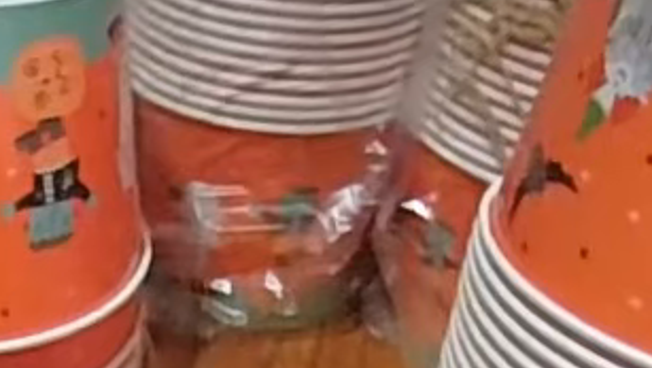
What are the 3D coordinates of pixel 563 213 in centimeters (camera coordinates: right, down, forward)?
(7.7, 1.0, 40.6)

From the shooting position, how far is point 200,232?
641mm

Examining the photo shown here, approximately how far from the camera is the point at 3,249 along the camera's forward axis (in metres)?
0.443

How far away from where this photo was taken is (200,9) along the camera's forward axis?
585 mm

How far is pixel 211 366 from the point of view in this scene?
2.100ft

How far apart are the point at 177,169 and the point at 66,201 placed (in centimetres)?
17.4

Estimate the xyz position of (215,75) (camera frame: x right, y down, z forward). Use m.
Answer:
(-0.055, -0.054, 0.594)

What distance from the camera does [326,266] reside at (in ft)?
2.099

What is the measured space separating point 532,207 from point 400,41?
19.6cm

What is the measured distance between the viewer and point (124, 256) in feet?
1.624

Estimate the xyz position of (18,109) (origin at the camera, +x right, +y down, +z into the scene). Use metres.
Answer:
(-0.112, -0.027, 0.423)

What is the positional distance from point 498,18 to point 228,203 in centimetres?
16.6

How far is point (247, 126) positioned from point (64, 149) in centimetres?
17.3

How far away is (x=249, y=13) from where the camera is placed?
1.883ft

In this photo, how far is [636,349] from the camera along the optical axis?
39.5cm

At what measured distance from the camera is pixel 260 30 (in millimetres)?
576
